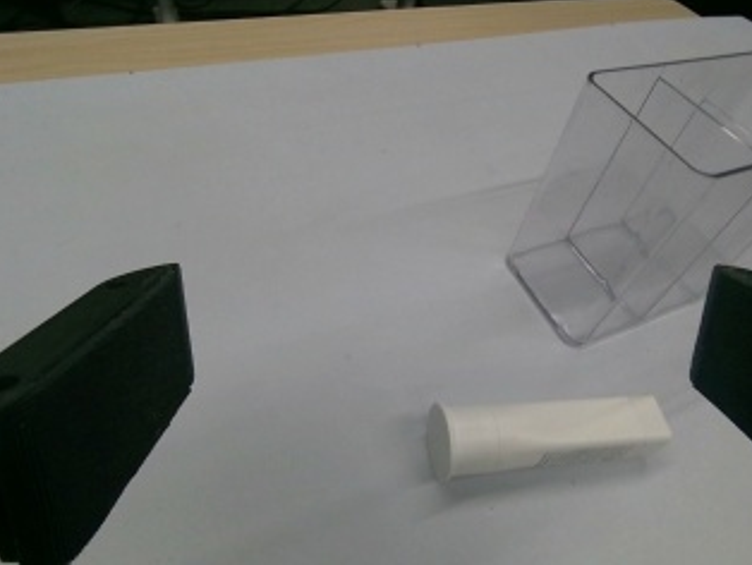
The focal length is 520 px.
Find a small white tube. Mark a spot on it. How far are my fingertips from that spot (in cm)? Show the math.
Where the fingertips would meet: at (454, 307), depth ≈ 11.2 cm
Small white tube: at (547, 434), depth ≈ 18.2 cm
Ahead = object depth − fingertip depth = 18.2 − 11.2 = 7.0 cm
Right of the fingertips ≈ 3.9 cm
Down from the fingertips ≈ 4.9 cm
Total distance = √(ahead² + right² + down²) = √(7.0² + 3.9² + 4.9²) = 9.4 cm
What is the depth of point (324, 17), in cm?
43.0
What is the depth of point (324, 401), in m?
0.200
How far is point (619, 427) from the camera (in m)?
0.191
